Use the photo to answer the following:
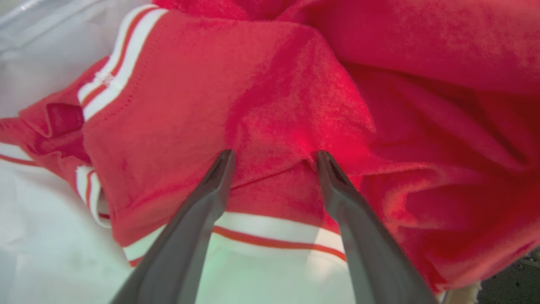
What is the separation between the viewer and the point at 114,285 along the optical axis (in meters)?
0.12

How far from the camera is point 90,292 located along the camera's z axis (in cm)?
11.6

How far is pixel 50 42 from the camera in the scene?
0.08 meters

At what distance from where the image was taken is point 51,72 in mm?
91

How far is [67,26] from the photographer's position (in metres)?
0.08

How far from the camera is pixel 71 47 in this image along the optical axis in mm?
90

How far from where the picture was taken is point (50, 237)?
4.36 inches

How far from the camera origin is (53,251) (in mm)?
111

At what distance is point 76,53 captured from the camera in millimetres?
93
